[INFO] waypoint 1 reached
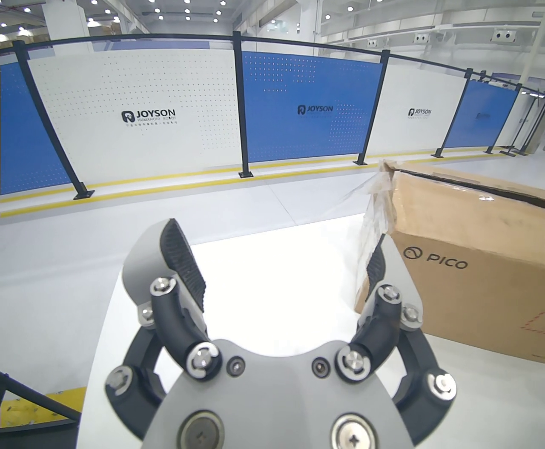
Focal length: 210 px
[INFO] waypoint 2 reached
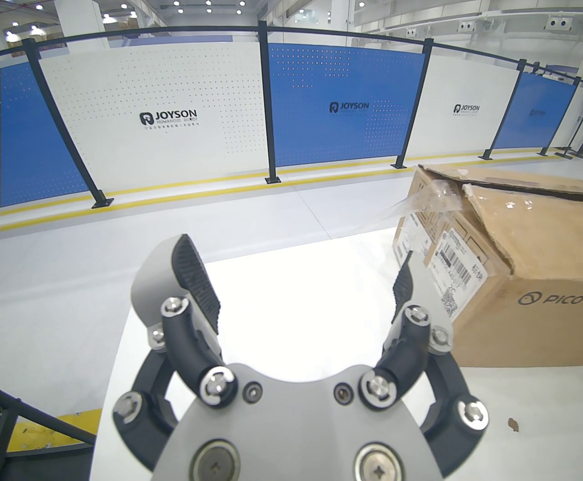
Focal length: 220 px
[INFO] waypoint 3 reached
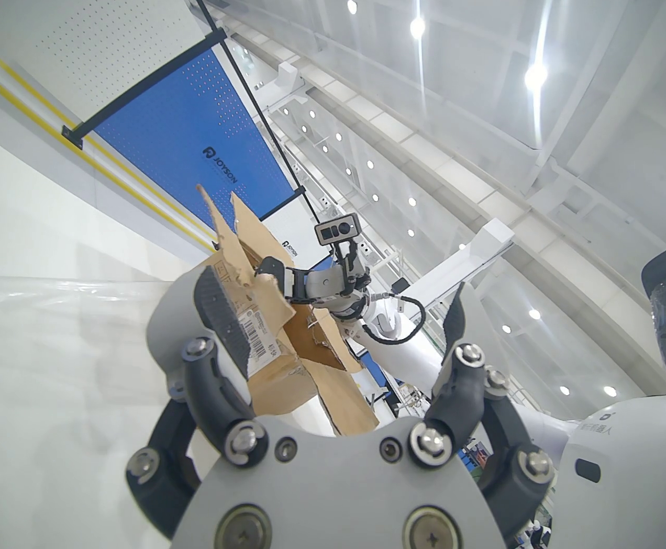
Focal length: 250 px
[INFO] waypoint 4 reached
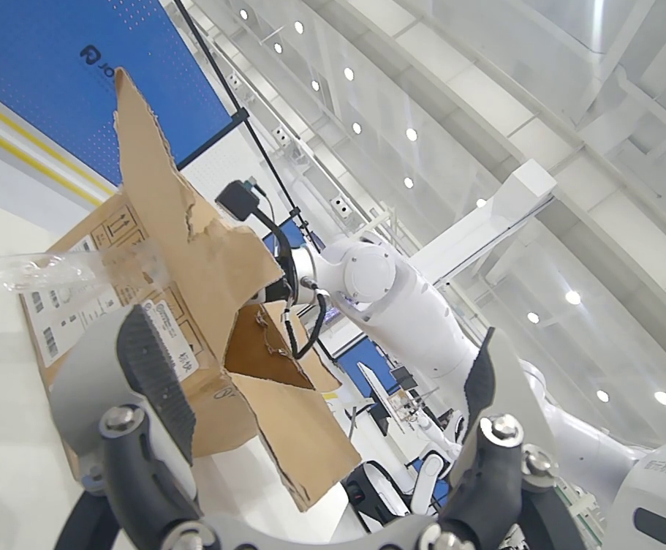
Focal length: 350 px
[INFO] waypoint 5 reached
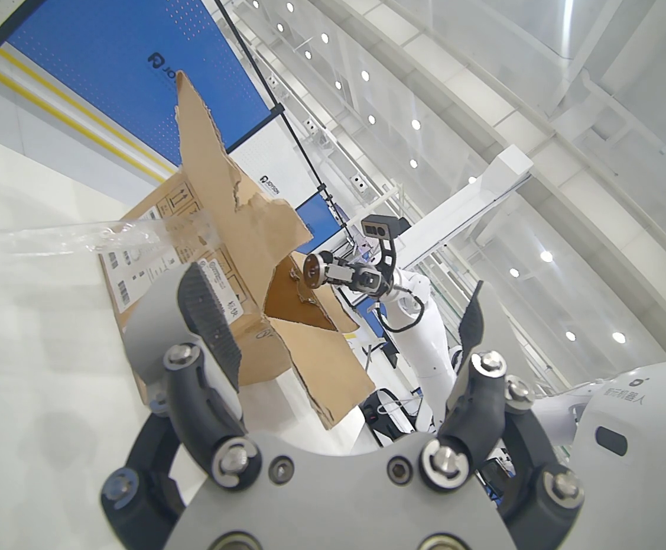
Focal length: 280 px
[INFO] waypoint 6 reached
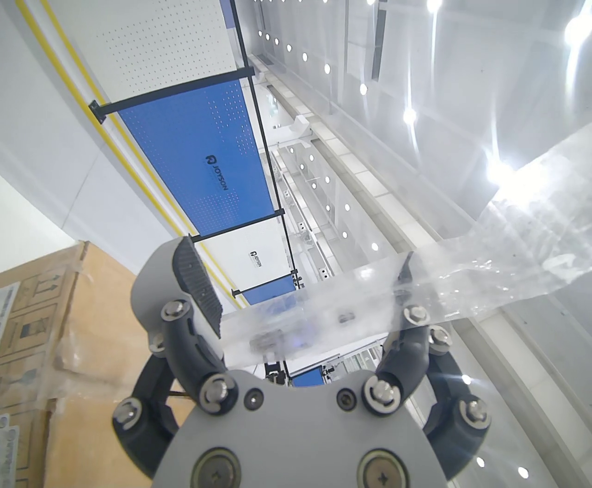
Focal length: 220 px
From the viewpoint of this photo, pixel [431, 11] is 3.4 m away.
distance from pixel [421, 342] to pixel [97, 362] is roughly 0.2 m
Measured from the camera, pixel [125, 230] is 1.5 m away.
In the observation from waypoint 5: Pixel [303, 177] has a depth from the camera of 3.4 m.
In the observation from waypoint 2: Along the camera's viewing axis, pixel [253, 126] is 1.8 m out.
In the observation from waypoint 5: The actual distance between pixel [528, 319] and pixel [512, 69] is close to 5.0 m.
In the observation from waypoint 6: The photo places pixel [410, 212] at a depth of 5.6 m.
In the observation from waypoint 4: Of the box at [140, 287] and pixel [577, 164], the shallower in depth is the box at [140, 287].
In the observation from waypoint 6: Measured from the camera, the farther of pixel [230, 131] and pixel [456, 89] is pixel [456, 89].
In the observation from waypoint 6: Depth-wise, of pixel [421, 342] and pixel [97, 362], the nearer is pixel [421, 342].
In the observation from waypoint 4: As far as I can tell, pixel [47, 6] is 1.5 m from the camera.
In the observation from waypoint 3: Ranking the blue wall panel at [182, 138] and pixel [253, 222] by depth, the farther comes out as the blue wall panel at [182, 138].
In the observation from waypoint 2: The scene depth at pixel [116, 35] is 1.2 m.
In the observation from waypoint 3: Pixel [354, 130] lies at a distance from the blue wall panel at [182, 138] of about 6.0 m.
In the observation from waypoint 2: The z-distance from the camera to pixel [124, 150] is 1.6 m.
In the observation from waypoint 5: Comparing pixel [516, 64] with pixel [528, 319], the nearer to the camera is pixel [516, 64].
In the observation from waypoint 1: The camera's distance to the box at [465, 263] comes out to 0.2 m.
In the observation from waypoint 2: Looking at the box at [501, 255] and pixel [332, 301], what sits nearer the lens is the box at [501, 255].
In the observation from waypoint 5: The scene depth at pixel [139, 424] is 0.3 m.
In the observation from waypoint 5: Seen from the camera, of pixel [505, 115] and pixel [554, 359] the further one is pixel [554, 359].
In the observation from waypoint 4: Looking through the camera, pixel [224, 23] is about 7.6 m away.
